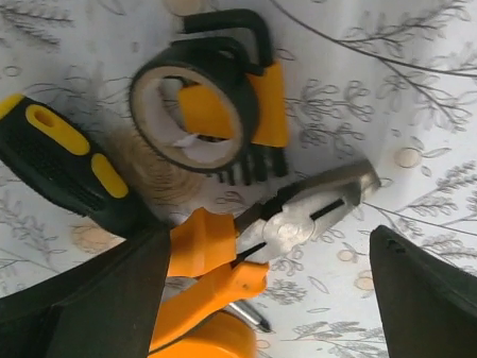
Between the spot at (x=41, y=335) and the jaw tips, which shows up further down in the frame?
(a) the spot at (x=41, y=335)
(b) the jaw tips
a
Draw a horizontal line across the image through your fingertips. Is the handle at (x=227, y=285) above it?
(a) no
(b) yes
a
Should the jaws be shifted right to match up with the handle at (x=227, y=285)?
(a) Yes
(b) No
b
